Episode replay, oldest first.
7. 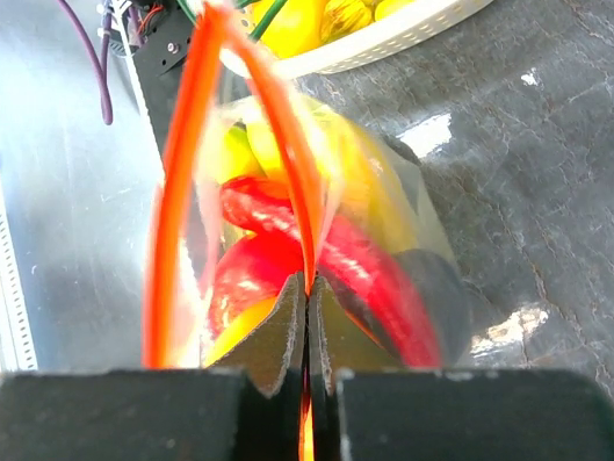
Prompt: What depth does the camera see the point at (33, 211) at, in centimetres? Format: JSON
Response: {"result_cm": 64.0}

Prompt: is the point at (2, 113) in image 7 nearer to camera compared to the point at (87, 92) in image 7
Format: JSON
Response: {"result": false}

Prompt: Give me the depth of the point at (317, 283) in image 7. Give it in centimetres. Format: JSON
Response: {"result_cm": 13.8}

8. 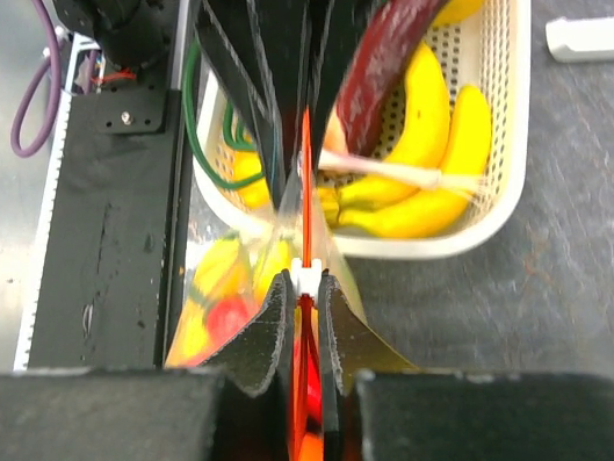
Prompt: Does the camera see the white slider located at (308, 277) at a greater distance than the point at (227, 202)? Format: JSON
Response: {"result": false}

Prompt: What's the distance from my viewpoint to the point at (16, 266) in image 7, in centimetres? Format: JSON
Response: {"result_cm": 67.2}

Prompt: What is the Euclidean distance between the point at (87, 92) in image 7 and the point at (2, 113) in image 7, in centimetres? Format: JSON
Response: {"result_cm": 22.3}

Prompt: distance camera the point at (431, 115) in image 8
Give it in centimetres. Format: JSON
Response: {"result_cm": 34.3}

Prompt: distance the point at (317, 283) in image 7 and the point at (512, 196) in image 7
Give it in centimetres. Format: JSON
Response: {"result_cm": 21.5}

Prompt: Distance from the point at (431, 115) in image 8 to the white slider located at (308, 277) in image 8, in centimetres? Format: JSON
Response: {"result_cm": 24.8}

